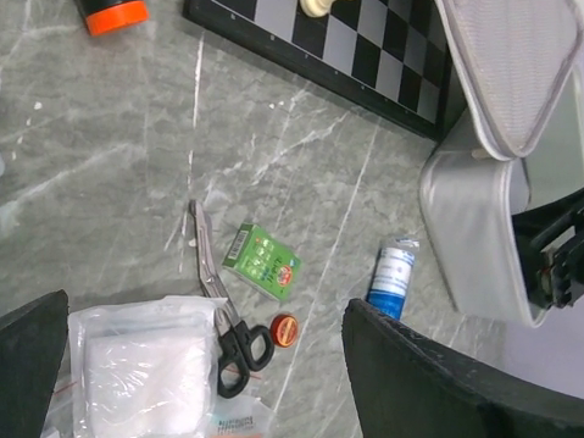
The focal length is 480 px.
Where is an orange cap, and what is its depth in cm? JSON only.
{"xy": [115, 18], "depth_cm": 24.2}
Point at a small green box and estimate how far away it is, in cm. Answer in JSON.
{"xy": [257, 258], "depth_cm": 33.9}
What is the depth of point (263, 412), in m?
0.38
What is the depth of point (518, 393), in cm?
7.6
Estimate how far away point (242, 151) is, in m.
0.34
